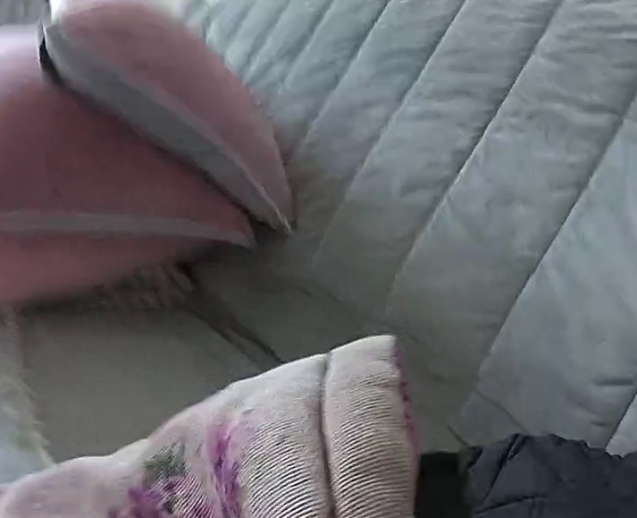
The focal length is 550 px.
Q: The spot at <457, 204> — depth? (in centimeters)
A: about 56.7 cm
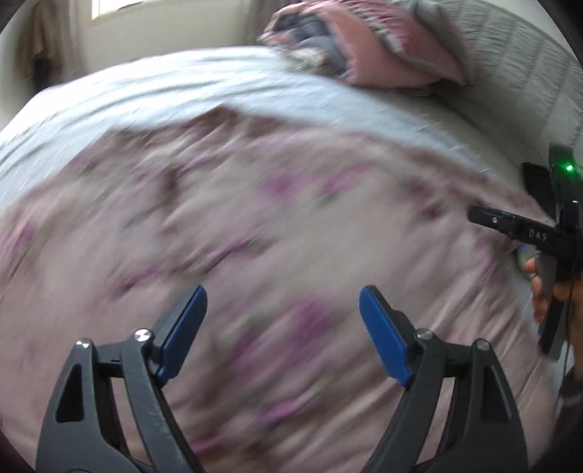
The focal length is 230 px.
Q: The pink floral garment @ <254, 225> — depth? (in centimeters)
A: about 17.5 cm
